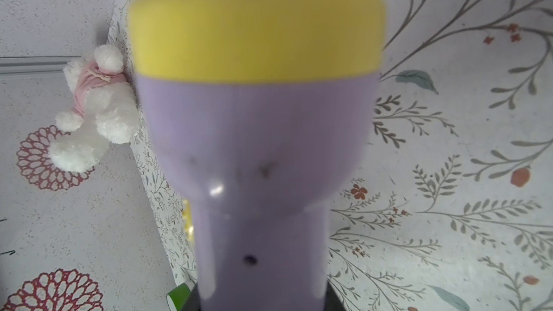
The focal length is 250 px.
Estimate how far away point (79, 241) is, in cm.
67.3
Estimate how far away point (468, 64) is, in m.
0.149
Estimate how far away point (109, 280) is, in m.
0.695
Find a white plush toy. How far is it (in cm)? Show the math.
Location: (104, 117)
Edge pixels: (88, 170), (110, 45)
Size in pixels = sqrt((110 - 88)^2 + (170 - 45)^2) = 127 px
Real size ≈ 25.4 cm
Distance from the camera = focal length * real size / size in pixels = 250 * 25.4 / 127 = 50.0 cm
